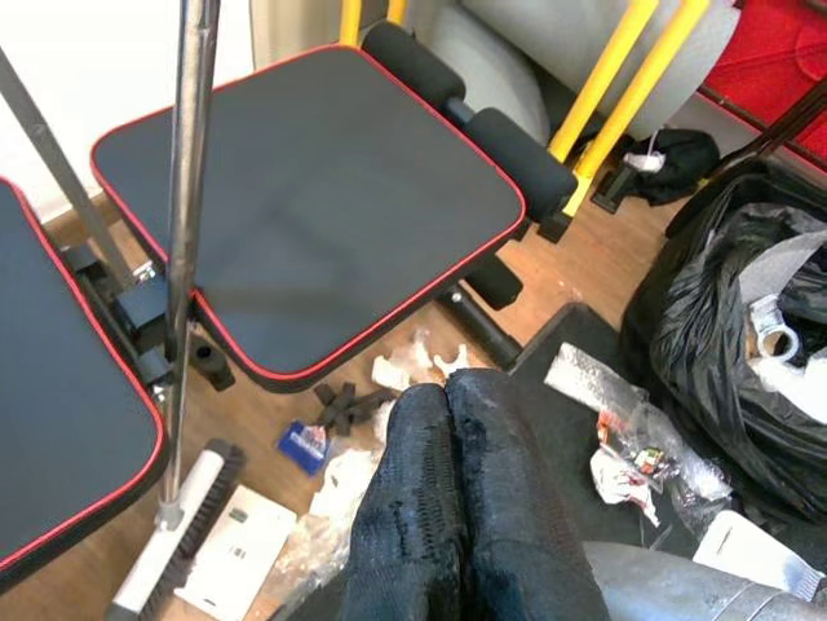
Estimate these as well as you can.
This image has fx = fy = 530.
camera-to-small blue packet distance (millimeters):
716
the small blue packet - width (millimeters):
67
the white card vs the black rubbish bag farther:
black rubbish bag
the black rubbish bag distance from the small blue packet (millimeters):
641
